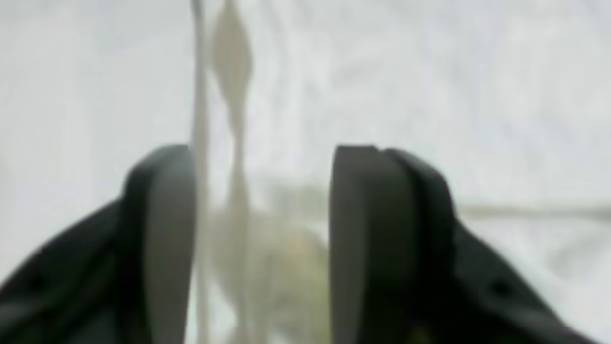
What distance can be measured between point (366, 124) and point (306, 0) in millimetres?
47

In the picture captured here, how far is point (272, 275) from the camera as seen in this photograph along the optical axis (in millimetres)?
180

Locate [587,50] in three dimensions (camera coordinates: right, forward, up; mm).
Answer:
(114, 263, 48)

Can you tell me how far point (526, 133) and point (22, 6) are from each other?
0.18 meters

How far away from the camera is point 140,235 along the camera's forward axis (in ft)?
0.29

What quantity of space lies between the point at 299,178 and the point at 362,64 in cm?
5.3

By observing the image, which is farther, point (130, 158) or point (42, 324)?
point (130, 158)

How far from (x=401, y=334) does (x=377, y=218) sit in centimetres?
1.7

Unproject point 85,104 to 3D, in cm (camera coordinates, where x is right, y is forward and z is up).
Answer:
(-6.3, 17.6, 1.9)

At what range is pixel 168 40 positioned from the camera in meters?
0.19

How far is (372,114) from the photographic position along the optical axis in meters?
0.22

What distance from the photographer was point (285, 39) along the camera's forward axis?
0.21 m

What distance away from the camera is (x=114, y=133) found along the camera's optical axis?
17.6cm

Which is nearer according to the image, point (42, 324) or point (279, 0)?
point (42, 324)

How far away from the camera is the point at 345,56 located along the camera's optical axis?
0.724 feet

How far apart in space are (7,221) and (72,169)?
0.073 ft

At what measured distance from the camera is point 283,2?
213 millimetres

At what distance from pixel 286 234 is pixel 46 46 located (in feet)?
0.29

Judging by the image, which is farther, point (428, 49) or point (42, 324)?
point (428, 49)

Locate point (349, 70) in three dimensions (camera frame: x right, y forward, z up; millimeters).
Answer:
(15, 220, 35)

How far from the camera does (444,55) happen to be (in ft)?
0.78
